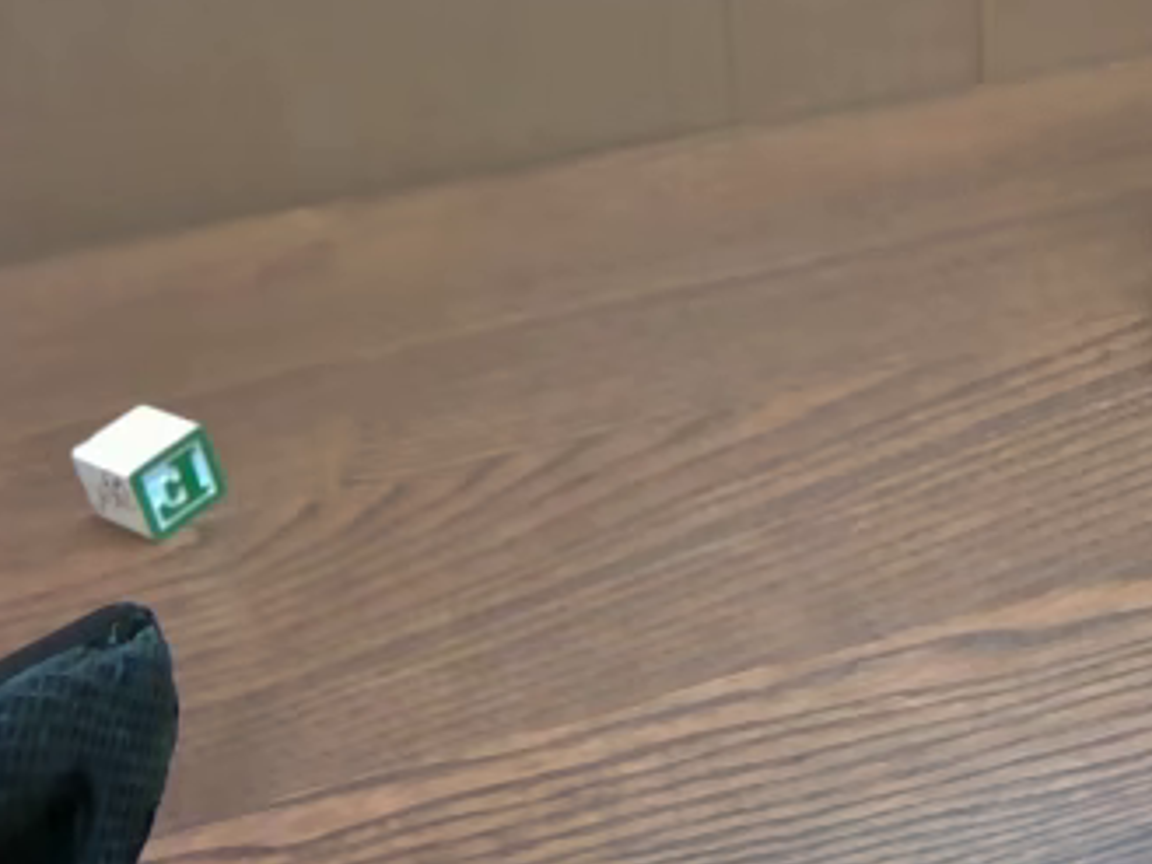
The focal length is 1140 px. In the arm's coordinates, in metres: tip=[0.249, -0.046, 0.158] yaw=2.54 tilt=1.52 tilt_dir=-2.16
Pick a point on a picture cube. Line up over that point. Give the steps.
Picture cube: at (152, 473)
Spot straight below the gripper: below the picture
Error right in the picture ~ -0.204 m
Error up in the picture ~ 0.216 m
Picture right, in the arm's axes = (cos(yaw), sin(yaw)) = (cos(2.54), sin(2.54)) = (-0.824, 0.566)
Picture up, in the arm's axes = (-sin(yaw), cos(yaw)) = (-0.566, -0.824)
Move = error right * picture right + error up * picture up = -0.204 * (-0.824, 0.566) + 0.216 * (-0.566, -0.824) = (0.046, -0.293) m
Goal = tip + move = (0.249, -0.046) + (0.046, -0.293) = (0.295, -0.339) m
Distance to move = sqrt(0.046**2 + (-0.293)**2) = 0.297 m
Already lined up (within 0.02 m)? 0.297 >= 0.02, so no
